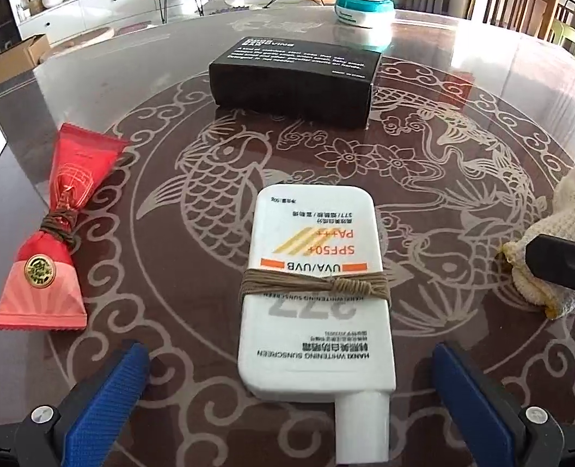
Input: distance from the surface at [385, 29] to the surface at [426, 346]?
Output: 0.383 metres
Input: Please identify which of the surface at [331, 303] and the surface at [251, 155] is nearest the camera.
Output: Going with the surface at [331, 303].
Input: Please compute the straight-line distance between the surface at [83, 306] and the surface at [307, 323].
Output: Close to 0.095 metres.
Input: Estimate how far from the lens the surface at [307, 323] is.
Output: Close to 0.104 metres.
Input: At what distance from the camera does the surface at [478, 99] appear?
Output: Somewhere near 0.241 metres.
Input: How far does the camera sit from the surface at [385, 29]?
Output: Estimated at 0.348 metres.
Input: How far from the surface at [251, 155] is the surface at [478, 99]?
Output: About 0.208 metres.
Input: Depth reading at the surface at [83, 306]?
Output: Roughly 0.122 metres.
